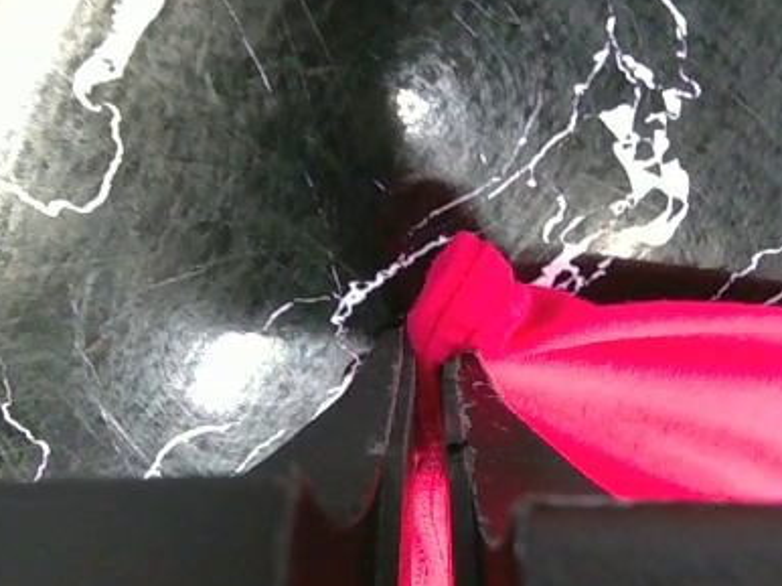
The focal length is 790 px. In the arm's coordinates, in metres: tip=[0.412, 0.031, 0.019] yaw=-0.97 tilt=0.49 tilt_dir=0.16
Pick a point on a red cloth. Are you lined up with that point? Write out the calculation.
Red cloth: at (675, 402)
Spot straight below the gripper: (432, 361)
Gap right in the image ≈ 0.054 m
Gap up in the image ≈ -0.017 m
Image right, in the arm's axes = (cos(yaw), sin(yaw)) = (cos(-0.97), sin(-0.97)) = (0.565, -0.825)
Image up, in the arm's axes = (-sin(yaw), cos(yaw)) = (0.825, 0.565)
Move = gap right · image right + gap up · image up = 0.054 · (0.565, -0.825) + (-0.017) · (0.825, 0.565) = (0.016, -0.054) m
Goal = tip + move = (0.412, 0.031) + (0.016, -0.054) = (0.428, -0.023) m
Distance to move = √(0.016² + (-0.054)²) = 0.056 m
Lined up (within 0.02 m)? 0.056 ≥ 0.02, so no
